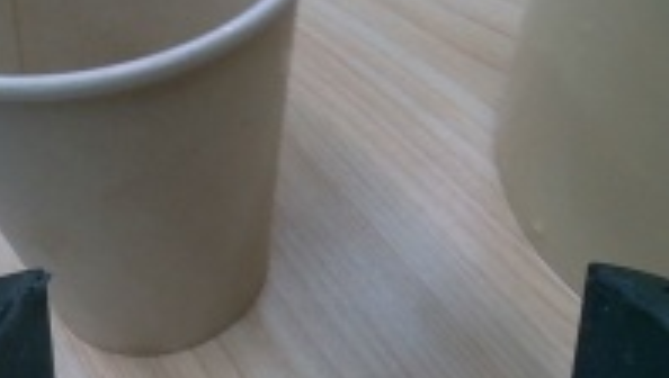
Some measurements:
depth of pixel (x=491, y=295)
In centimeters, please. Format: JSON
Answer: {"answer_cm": 17.0}
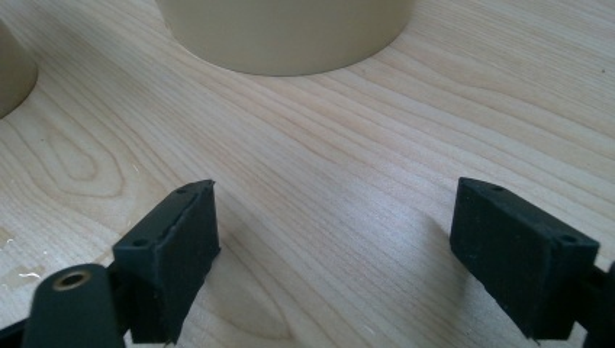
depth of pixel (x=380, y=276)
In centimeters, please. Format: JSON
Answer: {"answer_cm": 9.8}
